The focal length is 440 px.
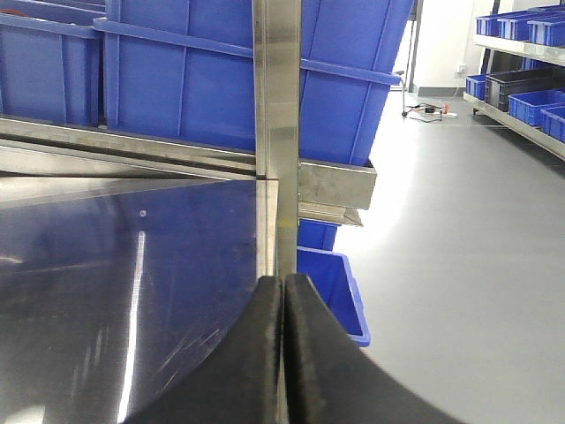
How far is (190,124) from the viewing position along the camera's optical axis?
0.730m

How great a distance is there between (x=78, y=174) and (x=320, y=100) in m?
0.397

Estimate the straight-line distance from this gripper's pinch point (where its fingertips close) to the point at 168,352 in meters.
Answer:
0.236

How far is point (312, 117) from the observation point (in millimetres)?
727

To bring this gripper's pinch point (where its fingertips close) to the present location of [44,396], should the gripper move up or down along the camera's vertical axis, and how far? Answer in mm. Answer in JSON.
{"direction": "down", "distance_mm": 98}

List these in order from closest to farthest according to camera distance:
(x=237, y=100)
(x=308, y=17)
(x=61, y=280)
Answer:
(x=61, y=280) → (x=308, y=17) → (x=237, y=100)

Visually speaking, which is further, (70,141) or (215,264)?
(70,141)

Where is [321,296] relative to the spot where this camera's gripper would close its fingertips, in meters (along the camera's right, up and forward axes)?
(0.118, -0.269, 1.197)

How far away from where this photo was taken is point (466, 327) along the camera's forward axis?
158.9 cm

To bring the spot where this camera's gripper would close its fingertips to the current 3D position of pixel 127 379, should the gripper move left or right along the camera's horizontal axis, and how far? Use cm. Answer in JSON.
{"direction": "left", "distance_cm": 10.5}

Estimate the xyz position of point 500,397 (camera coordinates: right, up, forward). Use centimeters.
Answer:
(64.1, -59.3, 130.2)

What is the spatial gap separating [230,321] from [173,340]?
47 mm

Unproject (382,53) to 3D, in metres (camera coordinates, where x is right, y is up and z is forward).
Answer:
(0.156, 0.225, 0.688)

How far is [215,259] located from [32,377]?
188 millimetres

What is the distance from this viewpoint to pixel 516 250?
2078 millimetres

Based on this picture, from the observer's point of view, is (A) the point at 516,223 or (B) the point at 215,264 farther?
(A) the point at 516,223

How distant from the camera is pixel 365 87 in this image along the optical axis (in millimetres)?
704

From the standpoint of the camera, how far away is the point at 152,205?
0.567 m

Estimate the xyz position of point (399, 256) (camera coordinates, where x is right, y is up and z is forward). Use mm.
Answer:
(539, -274, 2024)

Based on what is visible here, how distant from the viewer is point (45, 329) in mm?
343

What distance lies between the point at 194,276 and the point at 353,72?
1.393 ft

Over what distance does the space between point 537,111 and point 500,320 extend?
215.3 cm

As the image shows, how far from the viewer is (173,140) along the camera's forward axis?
2.323 feet

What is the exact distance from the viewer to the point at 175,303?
0.377 m

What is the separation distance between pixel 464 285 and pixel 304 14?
151.1 centimetres

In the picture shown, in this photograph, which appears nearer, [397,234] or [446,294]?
[446,294]

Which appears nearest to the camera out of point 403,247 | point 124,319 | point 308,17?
point 124,319
